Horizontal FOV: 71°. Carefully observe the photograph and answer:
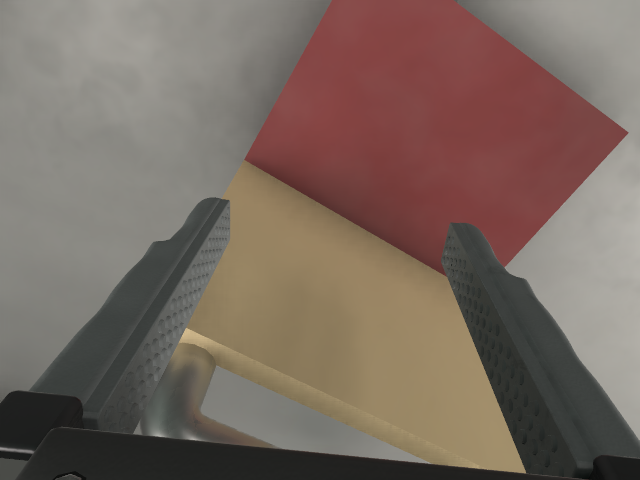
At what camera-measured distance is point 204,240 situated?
13.4 cm

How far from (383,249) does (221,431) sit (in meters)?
0.160

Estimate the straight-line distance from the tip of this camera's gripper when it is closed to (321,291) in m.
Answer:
0.056

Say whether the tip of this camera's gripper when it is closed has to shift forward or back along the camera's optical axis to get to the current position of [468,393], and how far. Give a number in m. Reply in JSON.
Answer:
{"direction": "forward", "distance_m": 0.054}

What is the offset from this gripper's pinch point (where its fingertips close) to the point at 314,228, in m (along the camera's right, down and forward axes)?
(-0.010, -0.003, 0.085)

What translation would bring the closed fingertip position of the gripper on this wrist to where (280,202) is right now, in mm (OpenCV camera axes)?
(-29, -18, 85)

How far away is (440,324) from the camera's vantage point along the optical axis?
0.828ft

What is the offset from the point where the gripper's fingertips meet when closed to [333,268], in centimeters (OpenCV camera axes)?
(0.0, 1.9, 6.7)

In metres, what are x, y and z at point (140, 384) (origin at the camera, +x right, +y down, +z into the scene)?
(-0.037, 0.030, 0.092)

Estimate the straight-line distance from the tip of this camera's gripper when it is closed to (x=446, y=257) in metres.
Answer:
0.041

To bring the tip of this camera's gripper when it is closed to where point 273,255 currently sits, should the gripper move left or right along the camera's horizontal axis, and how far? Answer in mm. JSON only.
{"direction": "left", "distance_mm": 29}

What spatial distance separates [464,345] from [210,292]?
0.149 meters

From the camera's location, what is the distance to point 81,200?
1.092 ft

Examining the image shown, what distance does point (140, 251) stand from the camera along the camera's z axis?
35.1 centimetres

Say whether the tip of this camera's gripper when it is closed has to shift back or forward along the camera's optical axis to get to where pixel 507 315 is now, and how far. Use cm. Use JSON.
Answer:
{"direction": "back", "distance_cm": 5.5}

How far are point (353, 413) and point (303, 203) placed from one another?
0.128m

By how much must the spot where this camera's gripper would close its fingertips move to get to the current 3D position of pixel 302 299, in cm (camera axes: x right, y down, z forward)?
(-1.5, 3.1, 3.7)

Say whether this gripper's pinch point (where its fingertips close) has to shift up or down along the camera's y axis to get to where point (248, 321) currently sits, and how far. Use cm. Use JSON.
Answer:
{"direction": "down", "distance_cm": 3.6}

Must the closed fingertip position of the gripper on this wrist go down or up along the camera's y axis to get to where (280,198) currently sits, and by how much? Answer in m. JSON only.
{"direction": "up", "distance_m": 0.020}

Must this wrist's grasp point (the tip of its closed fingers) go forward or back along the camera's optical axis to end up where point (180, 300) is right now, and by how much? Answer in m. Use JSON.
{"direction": "back", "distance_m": 0.056}
